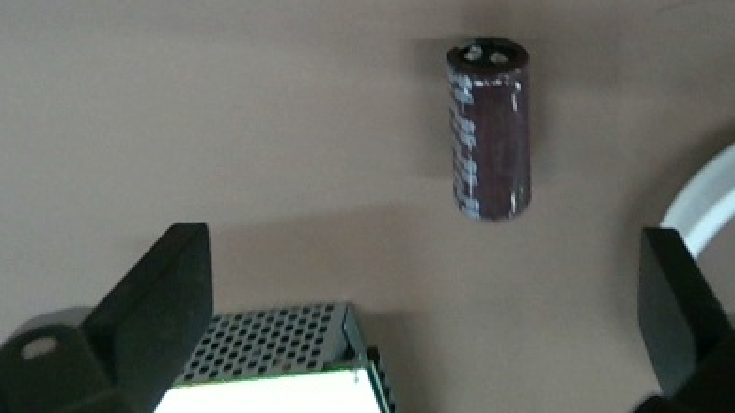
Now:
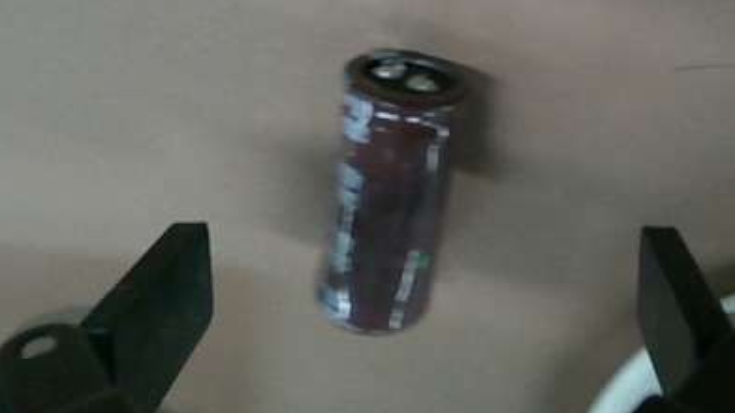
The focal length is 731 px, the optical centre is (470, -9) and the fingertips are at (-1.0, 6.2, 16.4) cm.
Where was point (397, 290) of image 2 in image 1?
[511, 192]
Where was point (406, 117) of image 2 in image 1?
[493, 81]
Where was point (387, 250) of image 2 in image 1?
[499, 166]
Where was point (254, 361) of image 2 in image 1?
[419, 261]
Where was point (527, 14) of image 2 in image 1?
out of view
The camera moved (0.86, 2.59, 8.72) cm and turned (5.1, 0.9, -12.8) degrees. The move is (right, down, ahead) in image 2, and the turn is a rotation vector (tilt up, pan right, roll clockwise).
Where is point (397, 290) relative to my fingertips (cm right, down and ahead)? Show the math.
In image 1: (511, 192)
Lens distortion: small
With the camera's turn undone = (511, 192) rotated by (-5.1, -0.9, 12.8) degrees = (446, 266)
Parallax in x = 446 - 397 = 49 px
Pixels from centre = 446 - 470 = -24 px
Depth = (focal length * move right - pixels from centre * move ahead) / parallax = (731 * 0.86 - (-24) * 8.72) / 49 = (628.66 - (-209.28)) / 49 = 837.94 / 49 = 17.1 cm
Right of the camera = (x - centre x) * depth / focal length = (397 - 470) * 17.1 / 731 = -1.7 cm
Down from the camera = (y - centre y) * depth / focal length = (290 - (-9)) * 17.1 / 731 = 7.0 cm
From the fingertips = (right, down, depth) - fingertips = (-1.7, 7.0, 17.1) - (-1.0, 6.2, 16.4) = (-0.7, 0.8, 0.7) cm
Between the fingers? maybe
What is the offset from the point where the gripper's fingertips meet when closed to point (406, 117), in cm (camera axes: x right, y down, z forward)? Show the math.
In image 1: (493, 81)
Lens distortion: small
With the camera's turn undone = (493, 81) rotated by (-5.1, -0.9, 12.8) degrees = (454, 149)
Parallax in x = 454 - 406 = 48 px
Pixels from centre = 454 - 470 = -16 px
Depth = (focal length * move right - pixels from centre * move ahead) / parallax = (731 * 0.86 - (-16) * 8.72) / 48 = (628.66 - (-139.52)) / 48 = 768.18 / 48 = 16.0 cm
Right of the camera = (x - centre x) * depth / focal length = (406 - 470) * 16.0 / 731 = -1.4 cm
Down from the camera = (y - centre y) * depth / focal length = (117 - (-9)) * 16.0 / 731 = 2.8 cm
From the fingertips = (right, down, depth) - fingertips = (-1.4, 2.8, 16.0) - (-1.0, 6.2, 16.4) = (-0.4, -3.4, -0.4) cm
Between the fingers? no
